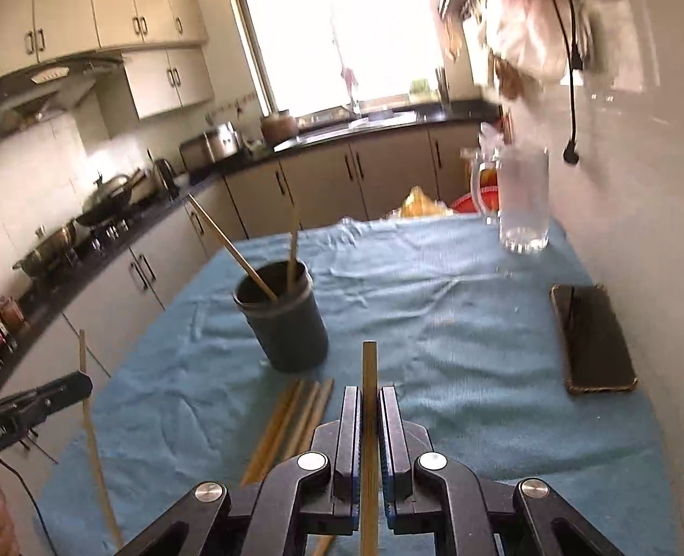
The point at (242, 343) has a depth from the camera of 42.5cm.
When the point at (331, 248) and the point at (116, 123) are compared by distance to the camera, the closer is the point at (331, 248).
In this image, the depth of the point at (362, 306) is roughly 42.6cm.
The point at (147, 300) is at a depth of 116.4cm.
The segment joining the point at (116, 123) and the point at (625, 270) has a length of 218.2cm.
Of the point at (625, 270) and the point at (541, 531), the more remote from the camera is the point at (625, 270).
Going straight from the point at (331, 248) to the point at (147, 300) covers 96.7cm.
